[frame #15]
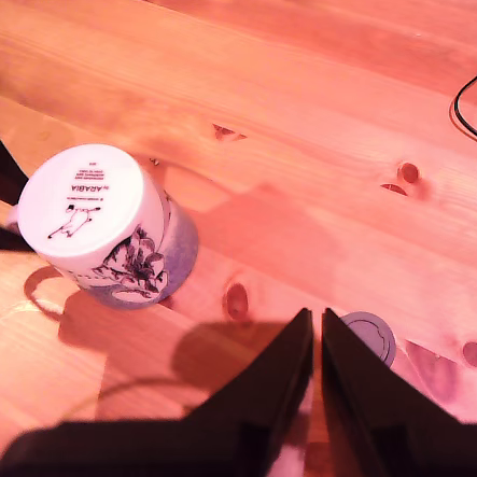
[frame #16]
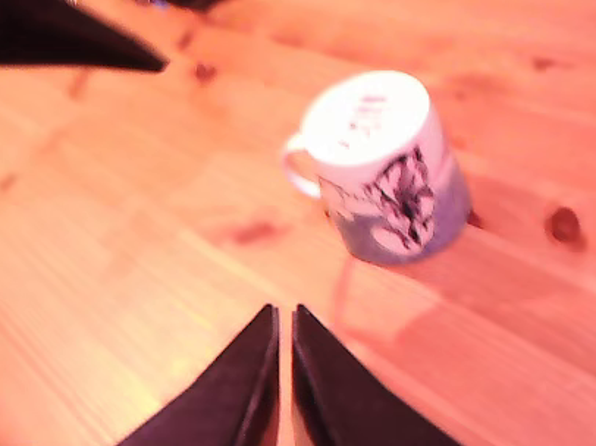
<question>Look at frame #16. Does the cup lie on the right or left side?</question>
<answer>Right.</answer>
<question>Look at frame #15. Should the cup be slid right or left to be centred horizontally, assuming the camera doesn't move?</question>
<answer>Right.</answer>
